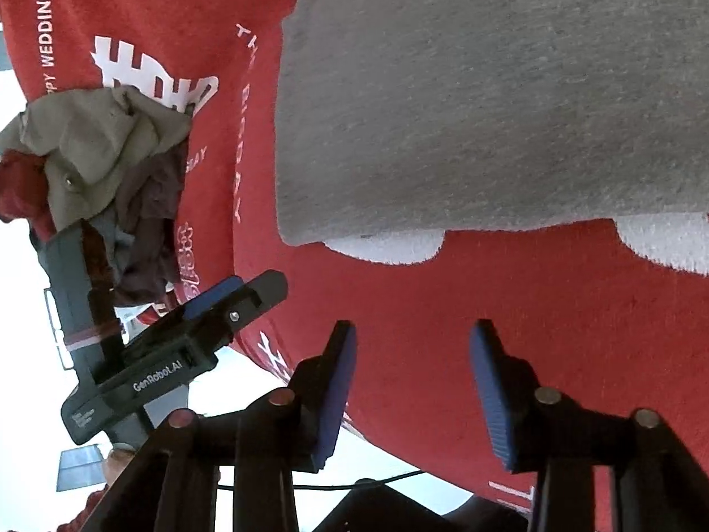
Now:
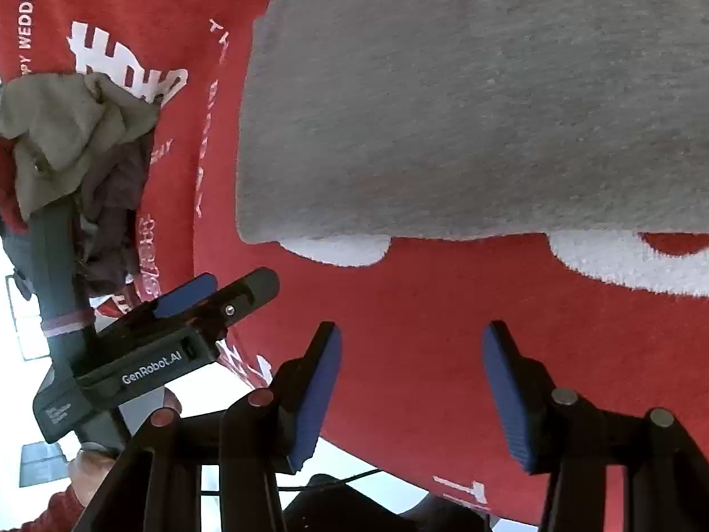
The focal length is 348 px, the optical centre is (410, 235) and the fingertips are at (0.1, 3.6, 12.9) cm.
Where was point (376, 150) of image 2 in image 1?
[422, 140]
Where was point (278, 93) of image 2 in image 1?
[312, 90]
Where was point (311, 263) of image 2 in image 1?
[359, 262]
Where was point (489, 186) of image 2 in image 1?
[551, 170]
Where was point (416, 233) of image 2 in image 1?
[473, 225]
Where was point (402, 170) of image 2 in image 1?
[452, 160]
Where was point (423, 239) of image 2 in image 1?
[481, 231]
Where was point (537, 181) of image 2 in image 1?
[603, 162]
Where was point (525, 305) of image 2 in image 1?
[591, 298]
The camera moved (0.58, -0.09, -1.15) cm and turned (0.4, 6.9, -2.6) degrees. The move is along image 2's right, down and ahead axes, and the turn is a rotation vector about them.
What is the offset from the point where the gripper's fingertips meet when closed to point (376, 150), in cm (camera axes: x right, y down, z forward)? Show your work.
Same point in image 1: (422, 140)
Lens distortion: small
With the camera's turn undone = (422, 140) rotated by (-0.4, -6.9, 2.6) degrees = (384, 142)
Shift in x = 384 - 376 = 8 px, too small to triangulate
Depth by eye ~ 16.2 cm
Right of the camera ~ -1.7 cm
Down from the camera ~ -4.1 cm
From the fingertips = (right, down, depth) - fingertips = (-1.7, -4.1, 16.2) - (0.1, 3.6, 12.9) = (-1.8, -7.7, 3.3) cm
Between the fingers? no
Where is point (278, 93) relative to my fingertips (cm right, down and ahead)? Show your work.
Same point in image 1: (312, 90)
Lens distortion: too large to triangulate
Depth by eye ~ 20.9 cm
Right of the camera ~ -9.0 cm
Down from the camera ~ -9.6 cm
From the fingertips = (right, down, depth) - fingertips = (-9.0, -9.6, 20.9) - (0.1, 3.6, 12.9) = (-9.1, -13.2, 8.0) cm
Between the fingers? no
